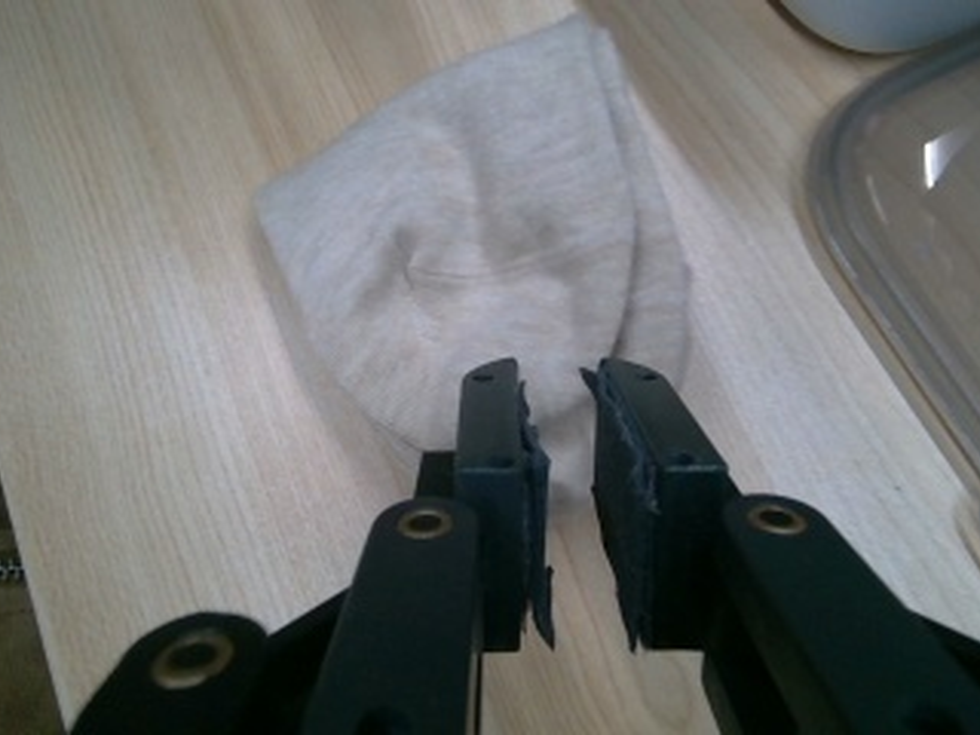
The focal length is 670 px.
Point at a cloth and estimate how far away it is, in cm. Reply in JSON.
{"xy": [467, 228], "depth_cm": 13.7}
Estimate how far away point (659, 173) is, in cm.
16.8
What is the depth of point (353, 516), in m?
0.148
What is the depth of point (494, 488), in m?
0.066
